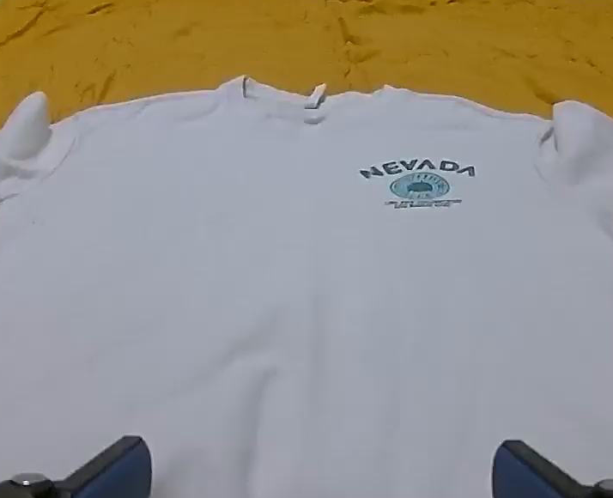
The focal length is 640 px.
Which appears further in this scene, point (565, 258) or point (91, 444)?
point (565, 258)

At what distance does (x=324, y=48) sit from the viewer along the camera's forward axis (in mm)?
818

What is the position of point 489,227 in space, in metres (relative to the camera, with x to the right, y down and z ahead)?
(0.127, -0.016, 0.434)

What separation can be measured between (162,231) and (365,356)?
0.191m

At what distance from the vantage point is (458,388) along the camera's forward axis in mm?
298

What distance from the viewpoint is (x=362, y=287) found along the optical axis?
37.7 cm

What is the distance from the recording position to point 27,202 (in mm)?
489

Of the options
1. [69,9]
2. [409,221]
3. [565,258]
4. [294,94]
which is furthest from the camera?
[69,9]

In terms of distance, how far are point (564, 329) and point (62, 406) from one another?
0.868ft

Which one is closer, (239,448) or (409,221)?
(239,448)

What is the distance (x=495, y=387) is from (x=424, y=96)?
41.8 cm

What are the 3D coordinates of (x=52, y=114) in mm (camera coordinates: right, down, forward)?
(-280, -152, 664)

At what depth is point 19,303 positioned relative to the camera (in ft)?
1.199

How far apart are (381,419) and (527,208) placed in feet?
0.795

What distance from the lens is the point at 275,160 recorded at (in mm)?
544

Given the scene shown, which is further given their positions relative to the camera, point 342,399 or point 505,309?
point 505,309

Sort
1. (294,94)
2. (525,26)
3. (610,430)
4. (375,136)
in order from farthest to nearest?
(525,26)
(294,94)
(375,136)
(610,430)

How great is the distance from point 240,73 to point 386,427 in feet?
1.830

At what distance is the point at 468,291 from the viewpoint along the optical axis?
36.7cm

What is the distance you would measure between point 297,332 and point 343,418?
0.215 ft

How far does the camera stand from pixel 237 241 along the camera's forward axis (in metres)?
0.429

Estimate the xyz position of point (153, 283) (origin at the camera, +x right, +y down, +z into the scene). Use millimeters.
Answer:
(-92, 20, 381)

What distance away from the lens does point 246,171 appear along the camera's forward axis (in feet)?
1.729
